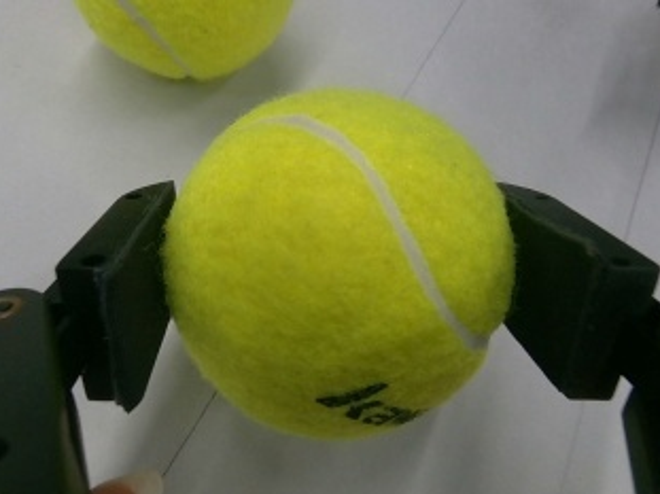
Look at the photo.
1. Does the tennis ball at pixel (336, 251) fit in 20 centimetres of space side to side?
Yes.
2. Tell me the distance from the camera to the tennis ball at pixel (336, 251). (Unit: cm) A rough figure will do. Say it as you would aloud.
Seven centimetres.
